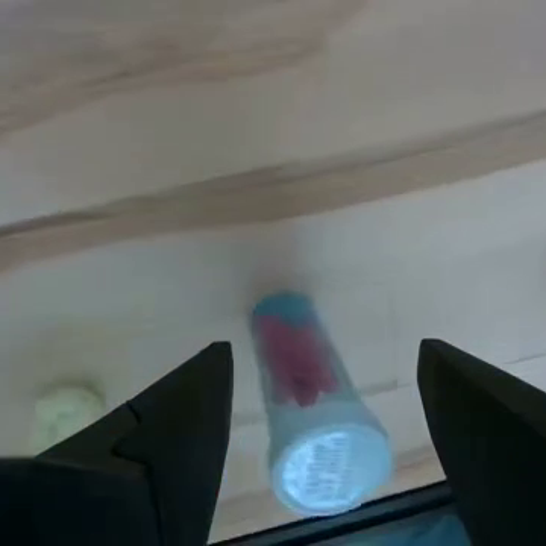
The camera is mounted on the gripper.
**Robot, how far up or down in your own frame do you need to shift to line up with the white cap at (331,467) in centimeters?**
down by 1.5

